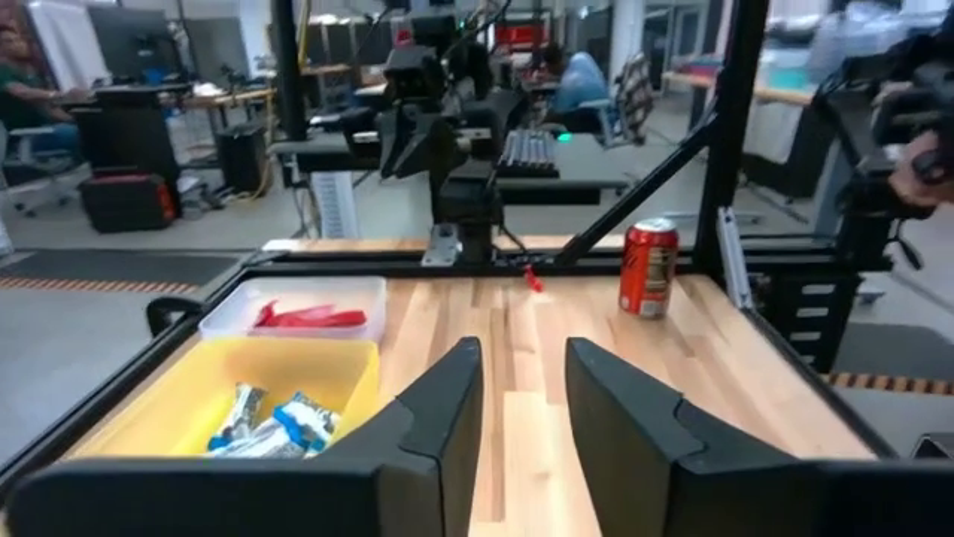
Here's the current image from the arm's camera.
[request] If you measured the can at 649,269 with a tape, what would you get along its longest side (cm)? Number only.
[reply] 12.6
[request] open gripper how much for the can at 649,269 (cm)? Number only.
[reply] 6.3
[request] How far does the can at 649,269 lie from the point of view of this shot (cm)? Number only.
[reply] 59.5
